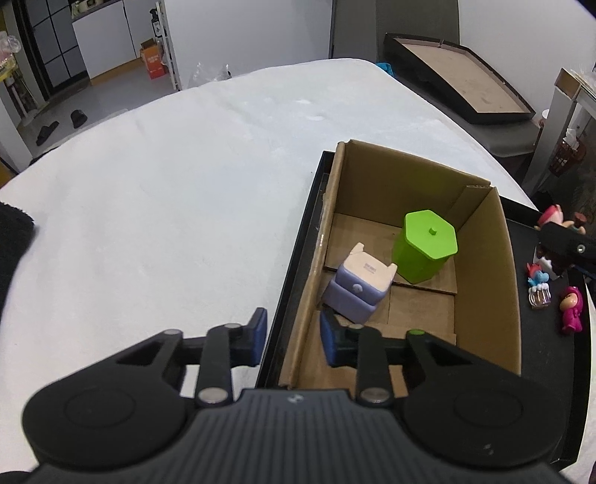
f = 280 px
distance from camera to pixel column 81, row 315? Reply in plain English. The distance from the camera to pixel column 81, row 315 is 9.2 in.
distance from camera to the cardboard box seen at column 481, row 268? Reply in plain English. The distance from the camera to the cardboard box seen at column 481, row 268 is 7.9 in.
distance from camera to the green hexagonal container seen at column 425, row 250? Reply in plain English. The distance from the camera to the green hexagonal container seen at column 425, row 250 is 8.2 in.
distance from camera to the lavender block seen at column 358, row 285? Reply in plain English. The distance from the camera to the lavender block seen at column 358, row 285 is 7.8 in.
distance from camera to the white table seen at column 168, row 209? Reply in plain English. The distance from the camera to the white table seen at column 168, row 209 is 12.2 in.
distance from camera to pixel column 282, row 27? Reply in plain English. The distance from the camera to pixel column 282, row 27 is 44.1 in.
